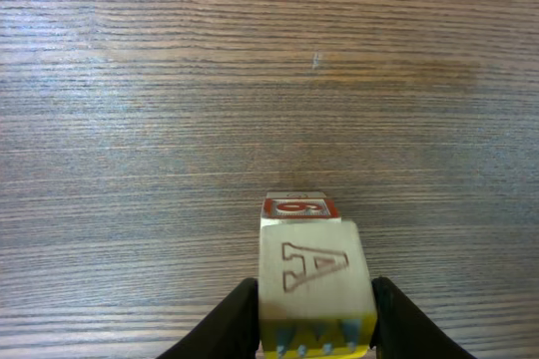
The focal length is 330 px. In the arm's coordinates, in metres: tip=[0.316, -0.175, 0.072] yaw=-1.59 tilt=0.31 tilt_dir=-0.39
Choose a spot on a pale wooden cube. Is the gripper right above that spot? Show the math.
Pale wooden cube: at (316, 305)
Going straight down, the gripper lands at: (315, 294)
Gap right in the picture: about -0.001 m
Gap up in the picture: about 0.005 m, ignoring height (the point only appears below the landing spot because of the viewpoint)
Picture right, in the arm's axes = (cos(yaw), sin(yaw)) = (cos(-1.59), sin(-1.59)) = (-0.019, -1.000)
Picture up, in the arm's axes = (-sin(yaw), cos(yaw)) = (1.000, -0.019)
Move = gap right * picture right + gap up * picture up = -0.001 * (-0.019, -1.000) + 0.005 * (1.000, -0.019) = (0.005, 0.001) m
Target = tip + move = (0.316, -0.175) + (0.005, 0.001) = (0.321, -0.174) m
Length of the move = sqrt(0.005^2 + 0.001^2) = 0.005 m
Lined up (within 0.02 m)? 0.005 < 0.02, so yes
